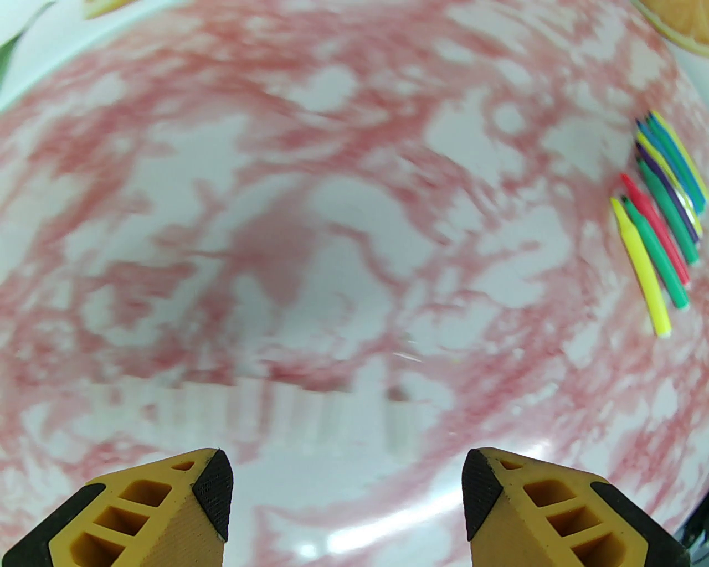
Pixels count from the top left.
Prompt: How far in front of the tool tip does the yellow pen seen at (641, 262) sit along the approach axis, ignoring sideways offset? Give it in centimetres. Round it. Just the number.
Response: 13

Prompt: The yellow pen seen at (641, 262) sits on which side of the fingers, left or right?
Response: right

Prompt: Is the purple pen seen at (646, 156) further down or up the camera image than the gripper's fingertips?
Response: up

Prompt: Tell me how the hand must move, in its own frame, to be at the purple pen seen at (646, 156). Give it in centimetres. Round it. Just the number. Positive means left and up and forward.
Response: [-29, 8, 19]

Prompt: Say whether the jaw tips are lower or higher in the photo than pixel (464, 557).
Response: higher

